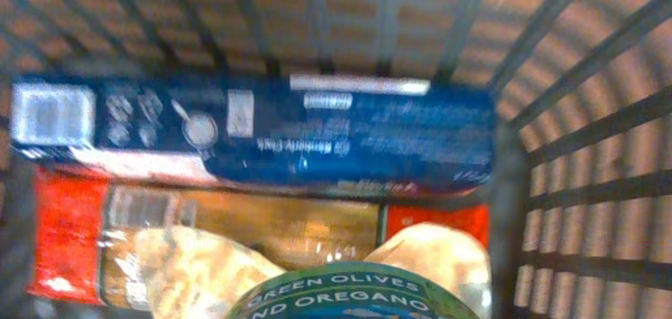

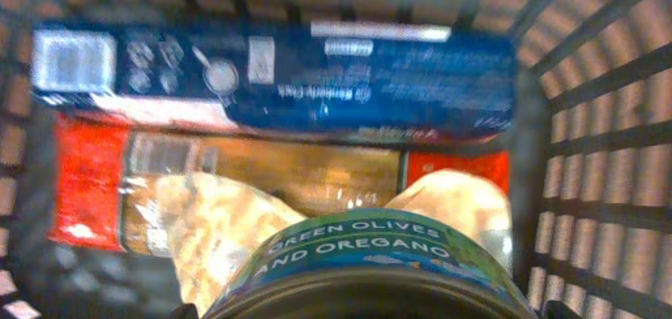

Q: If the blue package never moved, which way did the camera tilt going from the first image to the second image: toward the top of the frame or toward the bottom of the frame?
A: toward the bottom of the frame
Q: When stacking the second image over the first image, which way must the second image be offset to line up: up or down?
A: down
